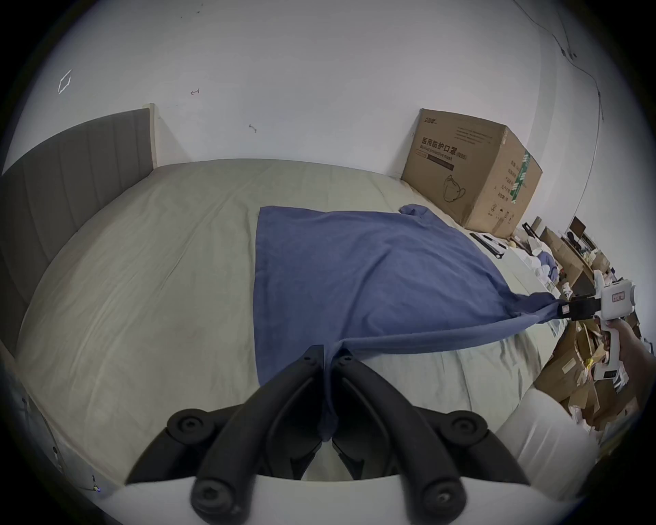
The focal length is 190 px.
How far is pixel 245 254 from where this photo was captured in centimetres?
32.0

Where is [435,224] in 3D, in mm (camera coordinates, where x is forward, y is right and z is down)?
(565, 348, -127)

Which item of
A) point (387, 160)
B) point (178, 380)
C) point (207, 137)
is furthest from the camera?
point (387, 160)

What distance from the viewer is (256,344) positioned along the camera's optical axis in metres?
0.206

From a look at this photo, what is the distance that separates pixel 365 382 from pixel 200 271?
0.300 m

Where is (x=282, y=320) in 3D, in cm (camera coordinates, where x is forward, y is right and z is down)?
(23.7, -5.9, 7.4)

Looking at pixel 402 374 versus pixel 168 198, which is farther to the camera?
pixel 168 198

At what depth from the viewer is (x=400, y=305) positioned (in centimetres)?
29.3

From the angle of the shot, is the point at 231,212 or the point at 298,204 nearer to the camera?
the point at 231,212

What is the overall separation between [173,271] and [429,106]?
1437 mm

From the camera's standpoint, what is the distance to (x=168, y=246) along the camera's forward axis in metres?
0.295

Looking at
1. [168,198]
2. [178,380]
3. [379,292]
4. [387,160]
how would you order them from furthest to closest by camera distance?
[387,160]
[168,198]
[379,292]
[178,380]

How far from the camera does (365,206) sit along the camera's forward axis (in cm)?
58.0

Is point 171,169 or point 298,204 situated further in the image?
point 171,169

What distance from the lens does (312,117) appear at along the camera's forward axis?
820 millimetres

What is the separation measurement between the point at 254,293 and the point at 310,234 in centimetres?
18.6

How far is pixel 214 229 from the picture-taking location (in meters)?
0.357

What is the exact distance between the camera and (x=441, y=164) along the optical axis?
791 mm

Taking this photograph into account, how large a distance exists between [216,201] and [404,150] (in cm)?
110.5

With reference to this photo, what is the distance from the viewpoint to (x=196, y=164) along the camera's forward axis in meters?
0.742

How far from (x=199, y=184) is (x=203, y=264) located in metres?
0.439

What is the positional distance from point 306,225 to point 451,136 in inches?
34.93

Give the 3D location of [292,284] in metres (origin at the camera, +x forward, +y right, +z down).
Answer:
(0.288, -0.053, 0.031)
